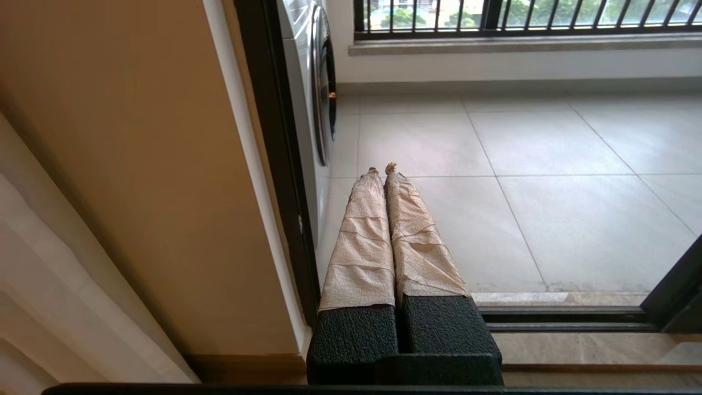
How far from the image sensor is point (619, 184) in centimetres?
157.9

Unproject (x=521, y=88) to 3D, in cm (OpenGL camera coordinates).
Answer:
(107.9, 72.0, -227.2)

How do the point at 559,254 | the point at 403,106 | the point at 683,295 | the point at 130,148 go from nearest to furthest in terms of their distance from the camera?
the point at 130,148 < the point at 683,295 < the point at 559,254 < the point at 403,106

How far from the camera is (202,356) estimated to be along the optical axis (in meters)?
1.09

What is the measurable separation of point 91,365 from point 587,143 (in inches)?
84.34

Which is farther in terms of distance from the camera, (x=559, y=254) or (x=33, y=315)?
(x=559, y=254)

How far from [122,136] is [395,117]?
1.71 metres

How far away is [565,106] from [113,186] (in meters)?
2.26

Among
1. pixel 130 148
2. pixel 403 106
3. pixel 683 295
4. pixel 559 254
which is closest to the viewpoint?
pixel 130 148

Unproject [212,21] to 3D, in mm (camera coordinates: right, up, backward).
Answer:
(-178, 231, -459)

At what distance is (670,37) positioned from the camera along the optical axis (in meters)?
2.11

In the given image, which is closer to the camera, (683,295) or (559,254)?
(683,295)

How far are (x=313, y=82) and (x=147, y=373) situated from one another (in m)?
0.88

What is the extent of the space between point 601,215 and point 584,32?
4.502 feet

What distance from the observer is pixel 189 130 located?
1.815 ft

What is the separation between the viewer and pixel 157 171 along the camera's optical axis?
0.62 m

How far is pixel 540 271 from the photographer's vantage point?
4.140ft

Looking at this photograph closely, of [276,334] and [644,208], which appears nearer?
[276,334]

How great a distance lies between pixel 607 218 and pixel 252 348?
4.650 feet

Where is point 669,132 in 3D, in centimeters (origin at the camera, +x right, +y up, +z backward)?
(163.1, 35.6, -182.6)

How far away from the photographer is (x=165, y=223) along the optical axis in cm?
70.7

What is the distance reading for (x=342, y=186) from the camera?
1.71 m

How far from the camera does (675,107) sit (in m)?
1.98
